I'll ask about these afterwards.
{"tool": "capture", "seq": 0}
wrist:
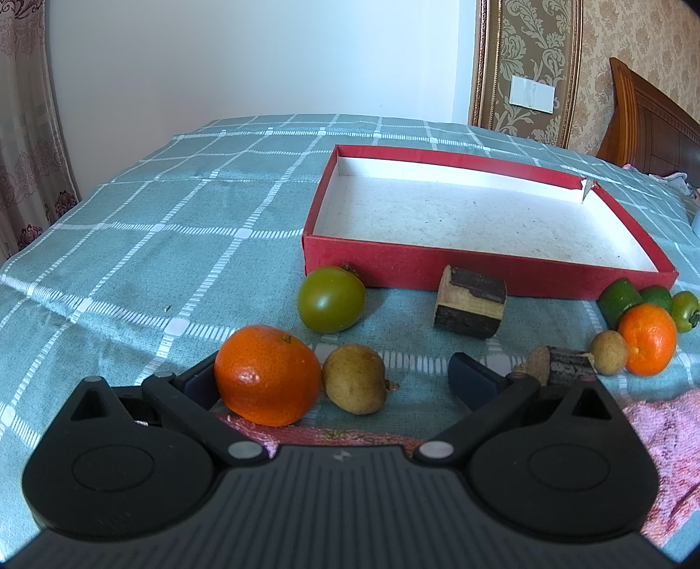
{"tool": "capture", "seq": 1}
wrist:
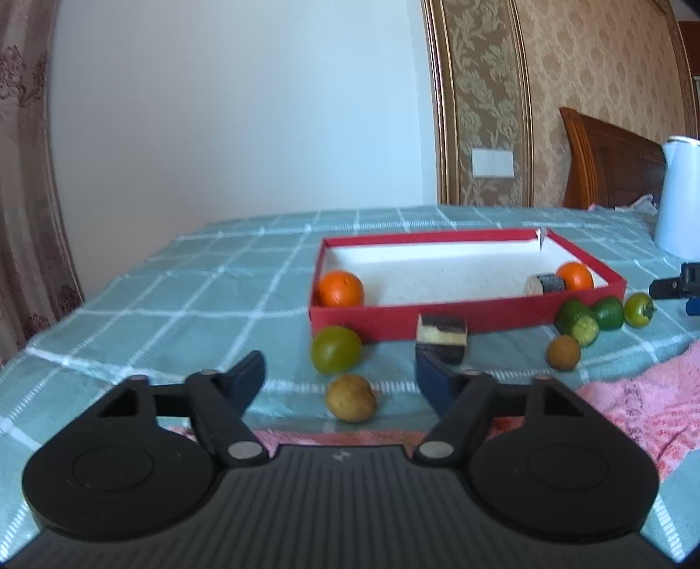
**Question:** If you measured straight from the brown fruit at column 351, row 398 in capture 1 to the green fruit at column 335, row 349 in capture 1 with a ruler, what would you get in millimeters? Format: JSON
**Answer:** {"result_mm": 45}

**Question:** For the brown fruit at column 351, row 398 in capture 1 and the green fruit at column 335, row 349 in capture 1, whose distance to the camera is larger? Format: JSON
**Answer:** {"result": "green fruit"}

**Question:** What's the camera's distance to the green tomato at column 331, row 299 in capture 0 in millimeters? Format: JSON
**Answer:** {"result_mm": 155}

